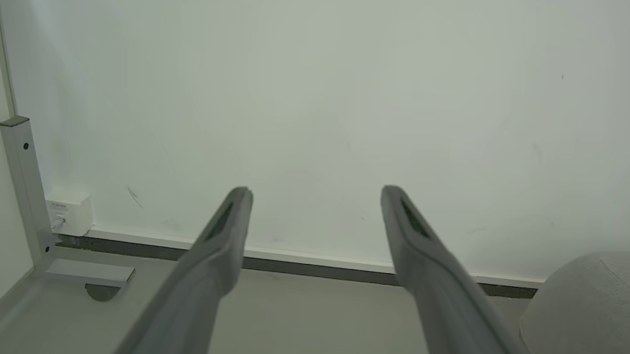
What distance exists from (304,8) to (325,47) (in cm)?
7.8

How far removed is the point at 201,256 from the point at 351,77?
2.008 ft

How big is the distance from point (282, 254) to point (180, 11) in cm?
58.2

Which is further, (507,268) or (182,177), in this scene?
(507,268)

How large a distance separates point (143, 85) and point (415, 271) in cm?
69.4

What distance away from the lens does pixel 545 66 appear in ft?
2.110

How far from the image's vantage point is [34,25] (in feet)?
1.873

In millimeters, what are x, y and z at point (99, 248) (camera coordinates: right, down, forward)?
(-533, 178, 774)

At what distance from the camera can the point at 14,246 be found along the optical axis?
0.554 m

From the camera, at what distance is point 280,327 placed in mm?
701

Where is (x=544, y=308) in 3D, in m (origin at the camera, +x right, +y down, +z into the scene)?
(0.441, 0.253, 0.613)

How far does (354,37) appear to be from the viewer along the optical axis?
1.996 feet

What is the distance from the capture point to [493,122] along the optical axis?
69.2 centimetres

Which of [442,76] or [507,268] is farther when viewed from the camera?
[507,268]

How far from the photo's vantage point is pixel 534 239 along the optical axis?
0.835m

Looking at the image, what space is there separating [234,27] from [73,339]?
26.38 inches

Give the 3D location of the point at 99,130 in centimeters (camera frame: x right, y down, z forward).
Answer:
(-46.1, -9.9, 66.5)

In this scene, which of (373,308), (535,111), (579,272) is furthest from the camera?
(373,308)

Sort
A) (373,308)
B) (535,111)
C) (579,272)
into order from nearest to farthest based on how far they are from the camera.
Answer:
(579,272) < (535,111) < (373,308)

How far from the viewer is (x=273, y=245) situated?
0.813 metres

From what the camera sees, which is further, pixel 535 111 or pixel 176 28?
pixel 535 111

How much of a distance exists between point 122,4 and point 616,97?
3.357 ft

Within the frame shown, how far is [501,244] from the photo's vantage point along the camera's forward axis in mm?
839
